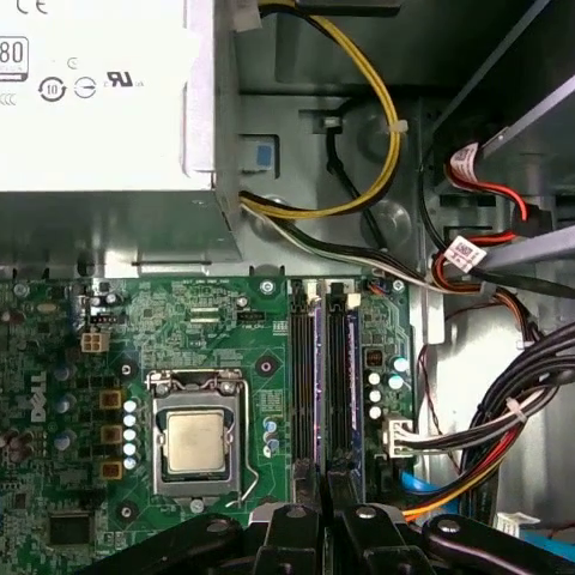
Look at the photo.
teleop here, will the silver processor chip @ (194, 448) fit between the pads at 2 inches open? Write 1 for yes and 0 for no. 1
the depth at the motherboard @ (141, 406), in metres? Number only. 0.253
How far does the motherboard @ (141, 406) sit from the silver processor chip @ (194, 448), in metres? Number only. 0.036
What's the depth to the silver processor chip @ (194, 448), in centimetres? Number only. 24.9
